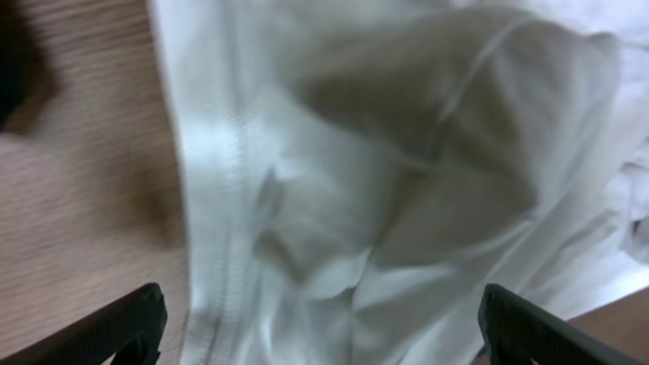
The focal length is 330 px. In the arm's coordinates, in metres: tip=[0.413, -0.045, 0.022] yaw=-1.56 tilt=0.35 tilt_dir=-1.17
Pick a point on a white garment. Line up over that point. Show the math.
White garment: at (309, 239)
Going straight down, the gripper lands at: (295, 246)
Offset right in the picture ≈ 0.006 m
Offset up in the picture ≈ 0.002 m
Picture right, in the arm's axes = (cos(yaw), sin(yaw)) = (cos(-1.56), sin(-1.56)) = (0.011, -1.000)
Picture up, in the arm's axes = (-sin(yaw), cos(yaw)) = (1.000, 0.011)
Move = offset right · picture right + offset up · picture up = 0.006 · (0.011, -1.000) + 0.002 · (1.000, 0.011) = (0.002, -0.006) m
Target = tip + move = (0.413, -0.045) + (0.002, -0.006) = (0.415, -0.051) m
Distance to move = √(0.002² + (-0.006)²) = 0.006 m
Lined up to begin with (within 0.02 m)? 0.006 < 0.02, so yes
